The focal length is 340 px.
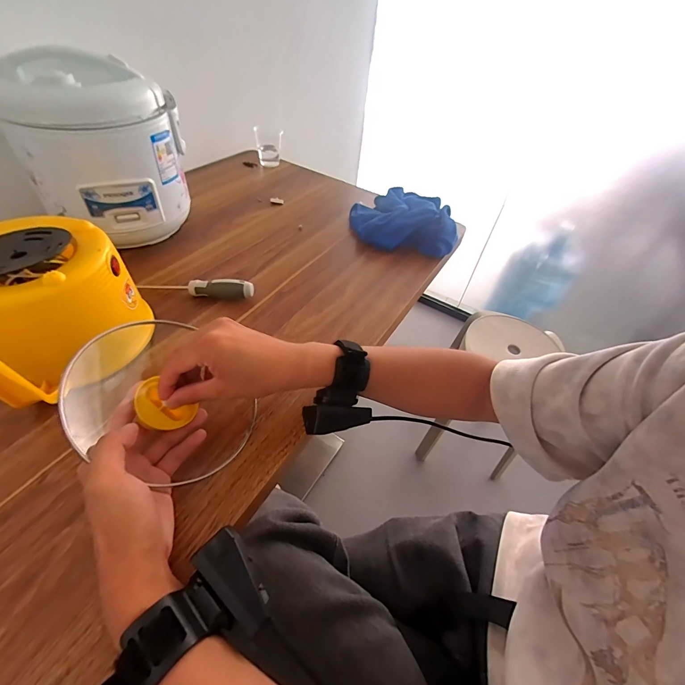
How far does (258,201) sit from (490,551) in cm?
72.8

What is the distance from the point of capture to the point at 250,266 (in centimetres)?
55.2

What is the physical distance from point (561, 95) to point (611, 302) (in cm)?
91.3

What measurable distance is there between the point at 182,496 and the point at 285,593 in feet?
0.454

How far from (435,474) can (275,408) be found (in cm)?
93.6

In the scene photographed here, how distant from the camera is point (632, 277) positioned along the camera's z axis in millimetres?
1263

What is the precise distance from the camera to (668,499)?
0.229m

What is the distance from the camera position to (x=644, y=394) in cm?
24.6

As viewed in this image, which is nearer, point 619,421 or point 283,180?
point 619,421

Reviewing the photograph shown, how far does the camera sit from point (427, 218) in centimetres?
61.1

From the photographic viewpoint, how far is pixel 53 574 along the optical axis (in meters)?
0.266

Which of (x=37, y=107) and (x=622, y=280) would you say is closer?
(x=37, y=107)

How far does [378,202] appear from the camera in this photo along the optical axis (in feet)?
2.304

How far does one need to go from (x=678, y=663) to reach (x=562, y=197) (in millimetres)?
1304

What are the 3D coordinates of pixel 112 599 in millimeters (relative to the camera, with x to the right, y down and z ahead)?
(-149, 166, 219)

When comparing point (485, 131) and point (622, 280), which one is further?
point (622, 280)

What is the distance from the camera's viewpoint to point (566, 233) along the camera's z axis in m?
1.345

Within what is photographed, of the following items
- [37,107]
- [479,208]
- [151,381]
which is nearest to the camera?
[151,381]

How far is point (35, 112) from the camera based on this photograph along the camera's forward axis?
15.90 inches

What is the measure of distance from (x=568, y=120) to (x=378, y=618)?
1056 mm

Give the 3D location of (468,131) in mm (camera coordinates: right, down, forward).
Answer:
(324, -543, 871)

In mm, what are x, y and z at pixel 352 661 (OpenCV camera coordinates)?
(10, 295, 314)

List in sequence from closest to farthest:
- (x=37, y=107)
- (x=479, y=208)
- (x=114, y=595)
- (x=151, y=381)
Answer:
(x=114, y=595)
(x=151, y=381)
(x=37, y=107)
(x=479, y=208)
